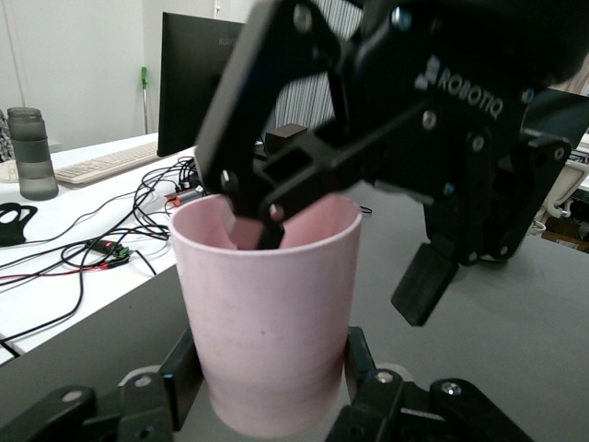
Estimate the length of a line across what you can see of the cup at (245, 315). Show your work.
Actual span ≈ 5.4 cm
Endpoints: (188, 316), (349, 315)
Span in pixels = √((349 − 188)² + (316 − 315)²) = 161 px
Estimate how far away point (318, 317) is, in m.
0.110
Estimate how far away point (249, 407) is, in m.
0.124
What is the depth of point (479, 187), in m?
0.153
